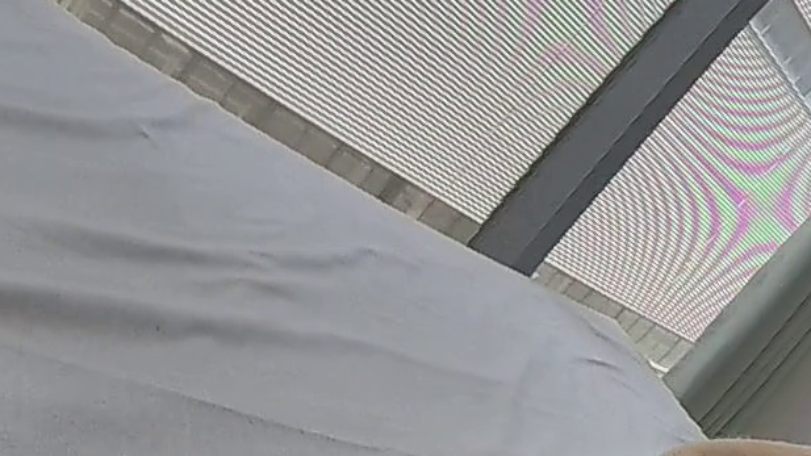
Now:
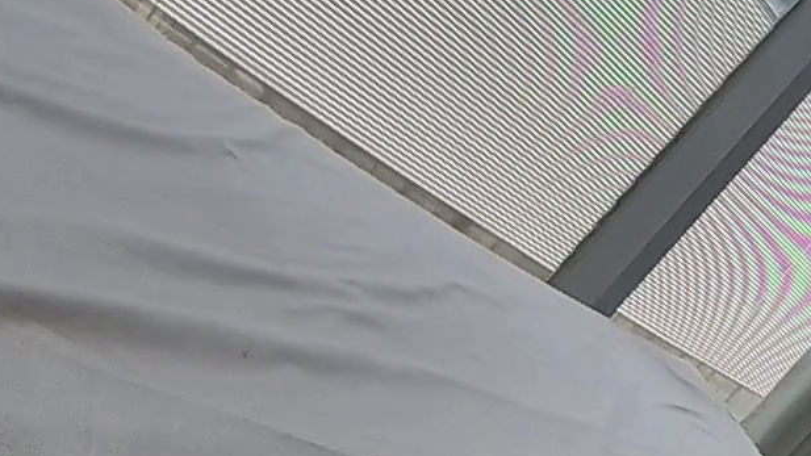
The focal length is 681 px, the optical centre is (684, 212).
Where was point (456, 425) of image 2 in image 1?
[369, 377]
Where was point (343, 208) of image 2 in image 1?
[264, 167]
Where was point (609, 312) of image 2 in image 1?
[532, 265]
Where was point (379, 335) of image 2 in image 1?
[295, 294]
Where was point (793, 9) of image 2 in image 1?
out of view
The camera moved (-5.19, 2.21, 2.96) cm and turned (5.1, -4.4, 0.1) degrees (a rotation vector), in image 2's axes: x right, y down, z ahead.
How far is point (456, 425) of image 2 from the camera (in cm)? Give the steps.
In image 1: (369, 377)
Lens distortion: too large to triangulate
Depth ≈ 63.1 cm
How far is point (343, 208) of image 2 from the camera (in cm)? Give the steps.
In image 1: (264, 167)
Lens distortion: too large to triangulate
Depth ≈ 84.8 cm
